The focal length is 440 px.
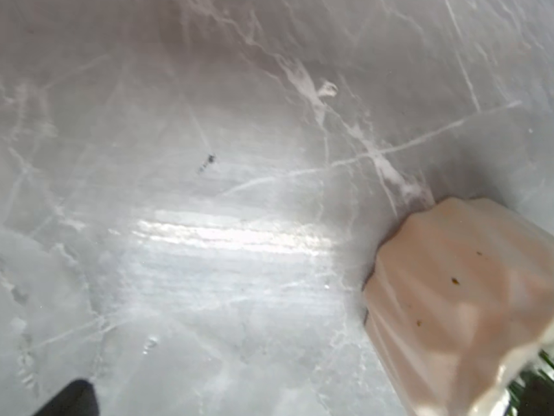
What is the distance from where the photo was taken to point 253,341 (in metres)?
0.207

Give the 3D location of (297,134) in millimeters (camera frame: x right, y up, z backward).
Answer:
(9, 28, -175)

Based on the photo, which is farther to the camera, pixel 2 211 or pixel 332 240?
pixel 332 240

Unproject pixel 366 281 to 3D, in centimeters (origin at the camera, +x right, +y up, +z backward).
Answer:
(4.2, -3.1, -20.5)

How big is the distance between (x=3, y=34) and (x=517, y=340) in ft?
0.614

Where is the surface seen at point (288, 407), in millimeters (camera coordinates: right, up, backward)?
(7, -89, -223)

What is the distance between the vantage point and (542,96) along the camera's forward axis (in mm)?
186

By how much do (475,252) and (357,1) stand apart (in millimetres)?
99

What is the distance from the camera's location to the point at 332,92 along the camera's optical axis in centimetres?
17.1

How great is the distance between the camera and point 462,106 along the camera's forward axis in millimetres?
182

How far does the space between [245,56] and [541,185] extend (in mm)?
153

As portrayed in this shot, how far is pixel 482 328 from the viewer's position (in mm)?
139

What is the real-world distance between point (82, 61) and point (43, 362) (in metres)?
0.116

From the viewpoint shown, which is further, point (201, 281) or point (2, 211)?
point (201, 281)

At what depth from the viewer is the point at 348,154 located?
181 millimetres

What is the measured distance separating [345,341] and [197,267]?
7.9 centimetres

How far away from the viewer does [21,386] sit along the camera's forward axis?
196 mm

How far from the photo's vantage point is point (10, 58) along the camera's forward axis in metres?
0.151

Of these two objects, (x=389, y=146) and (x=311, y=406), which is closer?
(x=389, y=146)

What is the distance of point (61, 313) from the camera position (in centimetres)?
18.7

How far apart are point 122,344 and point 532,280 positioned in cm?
16.1

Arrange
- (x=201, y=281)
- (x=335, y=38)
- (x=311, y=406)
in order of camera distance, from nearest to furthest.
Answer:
(x=335, y=38)
(x=201, y=281)
(x=311, y=406)

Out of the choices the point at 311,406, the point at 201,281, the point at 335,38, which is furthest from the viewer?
the point at 311,406
